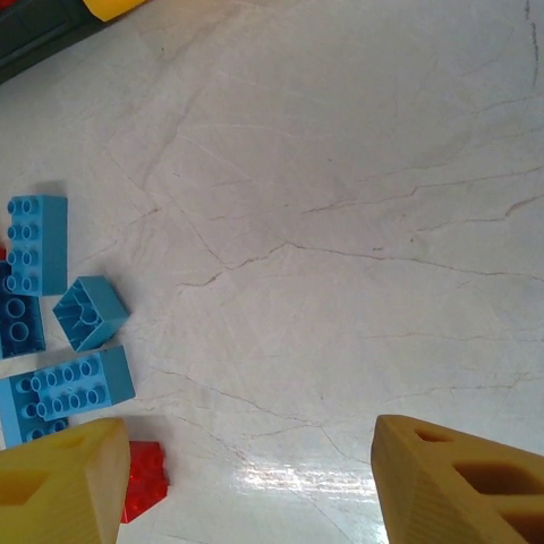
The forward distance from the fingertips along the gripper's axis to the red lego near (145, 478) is 3.8 in.
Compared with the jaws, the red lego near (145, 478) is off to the left.
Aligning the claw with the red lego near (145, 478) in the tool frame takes 2.1 in left and 5.2 in down.
